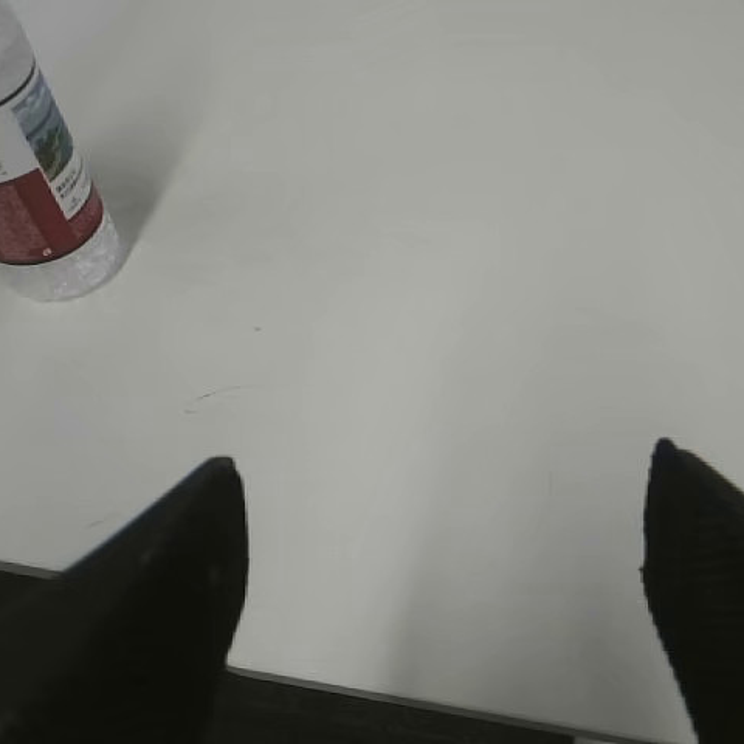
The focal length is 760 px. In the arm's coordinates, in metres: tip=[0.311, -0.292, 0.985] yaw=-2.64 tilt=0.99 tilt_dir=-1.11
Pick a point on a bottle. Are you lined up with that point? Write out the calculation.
Bottle: pixel (25, 163)
Where the gripper would land if it went straight down: (407, 702)
Error right in the picture ~ -0.177 m
Error up in the picture ~ 0.213 m
Picture right, in the arm's axes = (cos(yaw), sin(yaw)) = (cos(-2.64), sin(-2.64)) = (-0.877, -0.481)
Picture up, in the arm's axes = (-sin(yaw), cos(yaw)) = (0.481, -0.877)
Move = error right * picture right + error up * picture up = -0.177 * (-0.877, -0.481) + 0.213 * (0.481, -0.877) = (0.258, -0.102) m
Target = tip + move = (0.311, -0.292) + (0.258, -0.102) = (0.569, -0.394) m
Length of the move = sqrt(0.258**2 + (-0.102)**2) = 0.277 m
Lined up (within 0.02 m)? 0.277 >= 0.02, so no
